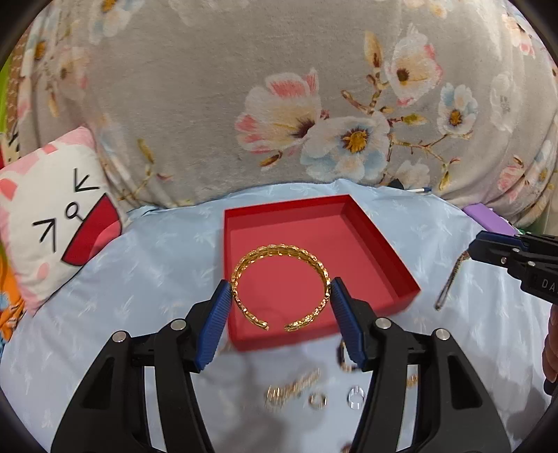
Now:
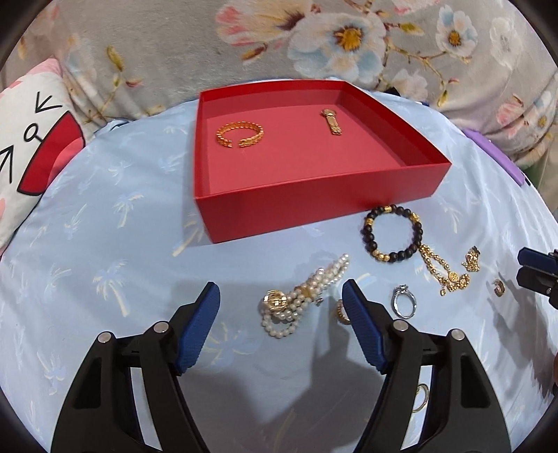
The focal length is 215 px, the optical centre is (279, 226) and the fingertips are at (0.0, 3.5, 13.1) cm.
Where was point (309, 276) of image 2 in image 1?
[295, 379]
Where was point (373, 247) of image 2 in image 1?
[342, 361]
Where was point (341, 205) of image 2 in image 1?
[330, 328]
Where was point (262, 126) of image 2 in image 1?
[278, 251]
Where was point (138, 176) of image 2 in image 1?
[177, 283]
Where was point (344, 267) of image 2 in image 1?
[318, 376]
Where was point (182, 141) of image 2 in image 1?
[210, 255]
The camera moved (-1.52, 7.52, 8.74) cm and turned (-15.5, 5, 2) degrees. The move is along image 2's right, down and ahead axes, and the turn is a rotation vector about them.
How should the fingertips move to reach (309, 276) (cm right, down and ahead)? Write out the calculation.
Match in image 1: (295, 379)
Lens distortion: too large to triangulate
Depth ≈ 14.1 cm
Right of the camera = (x - centre x) * depth / focal length = (309 - 279) * 14.1 / 215 = 2.0 cm
Down from the camera = (y - centre y) * depth / focal length = (276 - 226) * 14.1 / 215 = 3.3 cm
Offset = (right, down, depth) - fingertips = (2.0, 3.3, 14.1) - (0.0, 3.5, 13.1) = (2.0, -0.2, 1.0) cm
Would closing now pinch that exact spot? maybe
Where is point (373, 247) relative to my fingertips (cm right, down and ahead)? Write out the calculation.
Match in image 1: (342, 361)
Lens distortion: too large to triangulate
Depth ≈ 15.1 cm
Right of the camera ≈ 7.2 cm
Down from the camera ≈ 1.6 cm
Offset = (right, down, depth) - fingertips = (7.2, 1.6, 15.1) - (0.0, 3.5, 13.1) = (7.2, -1.9, 2.0) cm
Would closing now pinch that exact spot? no
